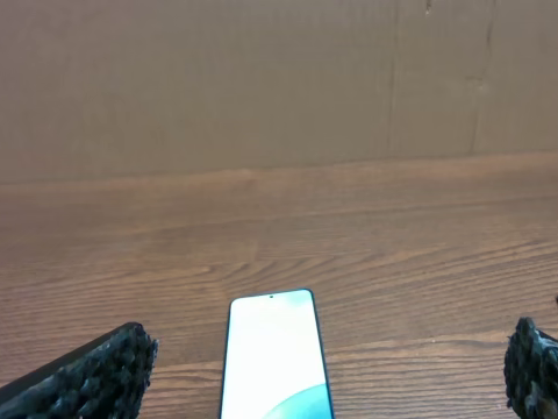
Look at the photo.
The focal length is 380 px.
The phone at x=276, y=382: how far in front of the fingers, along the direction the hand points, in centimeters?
About 11.8 centimeters.

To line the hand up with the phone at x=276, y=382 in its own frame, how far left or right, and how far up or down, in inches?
In the gripper's frame, pointing the fingers straight at the phone at x=276, y=382 calls for a shift of 1.6 inches left and 6.2 inches down.

